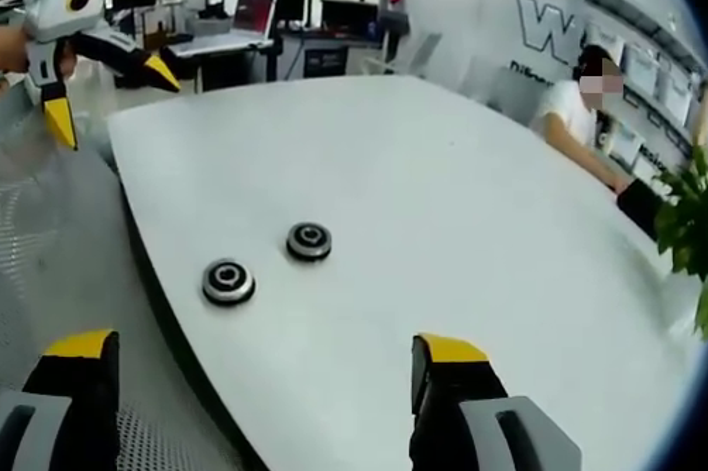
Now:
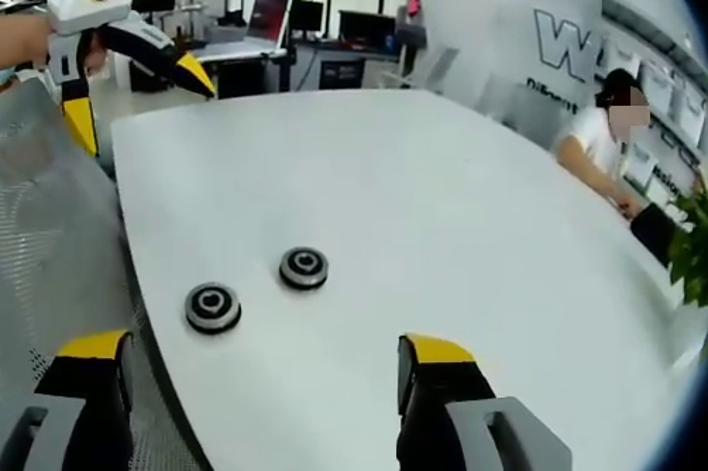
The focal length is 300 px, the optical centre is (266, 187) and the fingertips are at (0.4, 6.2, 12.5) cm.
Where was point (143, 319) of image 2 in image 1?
[159, 297]
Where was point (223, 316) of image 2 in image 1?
[239, 289]
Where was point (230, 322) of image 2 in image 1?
[245, 294]
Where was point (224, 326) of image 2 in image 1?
[240, 298]
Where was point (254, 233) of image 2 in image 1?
[255, 212]
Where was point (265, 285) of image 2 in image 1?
[274, 259]
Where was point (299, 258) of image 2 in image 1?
[304, 232]
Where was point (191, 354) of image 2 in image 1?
[210, 326]
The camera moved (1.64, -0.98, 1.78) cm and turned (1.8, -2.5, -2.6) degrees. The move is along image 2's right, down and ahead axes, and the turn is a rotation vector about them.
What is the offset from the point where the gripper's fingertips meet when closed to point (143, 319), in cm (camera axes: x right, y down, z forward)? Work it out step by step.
In image 1: (159, 297)
Lens distortion: too large to triangulate
Estimated depth ≈ 21.3 cm
Right of the camera ≈ -10.1 cm
Down from the camera ≈ 10.8 cm
From the fingertips = (right, down, depth) − fingertips = (-10.1, 10.8, 21.3) − (0.4, 6.2, 12.5) = (-10.5, 4.6, 8.8) cm
Between the fingers? no
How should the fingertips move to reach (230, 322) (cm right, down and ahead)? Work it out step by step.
In image 1: (245, 294)
Lens distortion: too large to triangulate
Estimated depth ≈ 20.3 cm
Right of the camera ≈ -2.7 cm
Down from the camera ≈ 9.9 cm
From the fingertips = (right, down, depth) − fingertips = (-2.7, 9.9, 20.3) − (0.4, 6.2, 12.5) = (-3.1, 3.7, 7.8) cm
Between the fingers? no
